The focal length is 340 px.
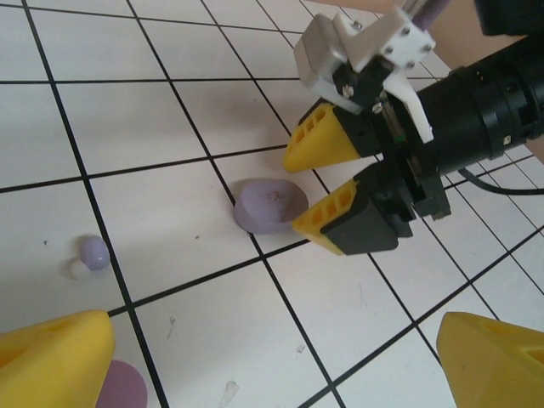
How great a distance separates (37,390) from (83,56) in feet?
1.047

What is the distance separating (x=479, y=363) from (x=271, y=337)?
16.9 centimetres

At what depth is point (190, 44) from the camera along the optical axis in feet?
1.227

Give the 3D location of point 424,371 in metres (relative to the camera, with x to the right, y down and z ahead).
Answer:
(0.119, 0.128, 0.257)

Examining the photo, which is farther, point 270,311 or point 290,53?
point 290,53

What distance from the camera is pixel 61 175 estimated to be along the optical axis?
23.2cm

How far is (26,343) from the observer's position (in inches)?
2.72

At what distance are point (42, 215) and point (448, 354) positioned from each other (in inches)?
9.12

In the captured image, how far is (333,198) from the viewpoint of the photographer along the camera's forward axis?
0.689 feet

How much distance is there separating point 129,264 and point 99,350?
142mm

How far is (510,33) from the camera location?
0.174 metres

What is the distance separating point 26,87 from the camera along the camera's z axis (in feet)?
0.853

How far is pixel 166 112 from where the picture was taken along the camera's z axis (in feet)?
0.992

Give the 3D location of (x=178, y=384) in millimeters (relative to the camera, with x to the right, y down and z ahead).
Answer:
(-52, 102, 190)

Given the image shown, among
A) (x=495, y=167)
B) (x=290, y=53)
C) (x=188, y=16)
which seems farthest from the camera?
(x=495, y=167)

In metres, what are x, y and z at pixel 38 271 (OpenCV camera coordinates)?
(-0.135, 0.038, 0.194)

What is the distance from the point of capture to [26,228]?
0.672ft

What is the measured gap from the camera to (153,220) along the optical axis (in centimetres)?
24.0

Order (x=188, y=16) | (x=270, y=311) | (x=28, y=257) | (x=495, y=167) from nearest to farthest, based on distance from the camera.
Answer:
(x=28, y=257) < (x=270, y=311) < (x=188, y=16) < (x=495, y=167)

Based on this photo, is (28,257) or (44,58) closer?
(28,257)

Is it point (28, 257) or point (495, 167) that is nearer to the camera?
point (28, 257)

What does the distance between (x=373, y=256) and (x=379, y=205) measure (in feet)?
0.394

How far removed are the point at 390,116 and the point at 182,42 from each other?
0.272m
